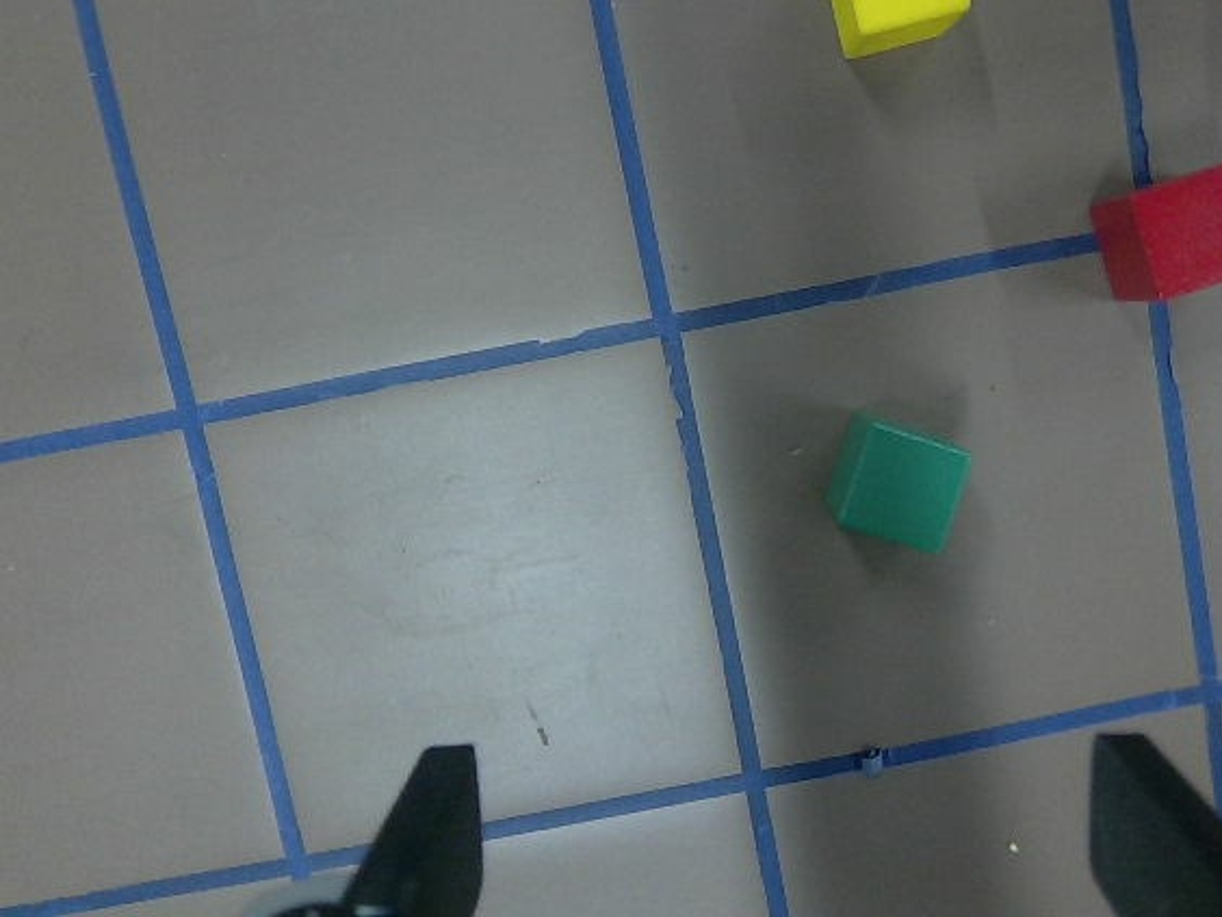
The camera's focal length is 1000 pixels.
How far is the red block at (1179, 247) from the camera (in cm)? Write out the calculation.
True size ~ 4.9 cm
Opposite edges: (1161, 185), (1193, 291)
Size in pixels = sqrt((1193 - 1161)**2 + (291 - 185)**2) = 111 px
Depth = focal length * true size / size in pixels = 1000 * 4.9 / 111 = 44.1 cm
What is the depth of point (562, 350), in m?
0.49
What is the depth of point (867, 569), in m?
0.50
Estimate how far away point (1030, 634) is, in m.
0.51
